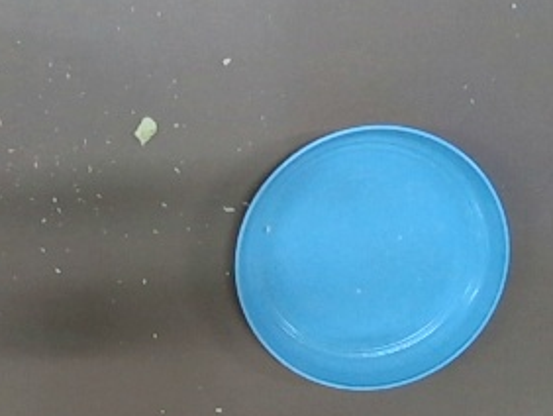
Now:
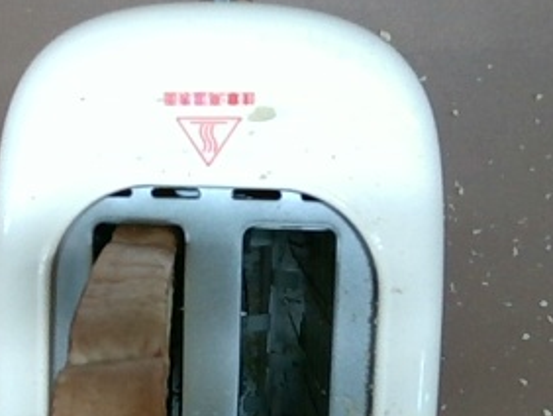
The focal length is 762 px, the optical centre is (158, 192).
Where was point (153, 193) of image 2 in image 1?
out of view
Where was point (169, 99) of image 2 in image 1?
out of view
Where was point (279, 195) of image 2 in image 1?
out of view
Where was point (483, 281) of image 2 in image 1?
[16, 183]
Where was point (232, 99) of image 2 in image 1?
out of view
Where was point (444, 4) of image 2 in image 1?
out of view
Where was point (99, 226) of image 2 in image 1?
out of view
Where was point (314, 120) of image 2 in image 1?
out of view
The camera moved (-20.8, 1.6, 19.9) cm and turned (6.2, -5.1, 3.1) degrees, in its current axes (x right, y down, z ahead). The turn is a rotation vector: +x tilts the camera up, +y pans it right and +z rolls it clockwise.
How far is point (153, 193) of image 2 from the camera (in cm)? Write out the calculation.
Match in image 1: out of view, so can't triangulate
Estimated depth ≈ 21.2 cm
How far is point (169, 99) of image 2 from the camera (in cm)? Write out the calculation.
Match in image 1: out of view, so can't triangulate
Estimated depth ≈ 20.3 cm
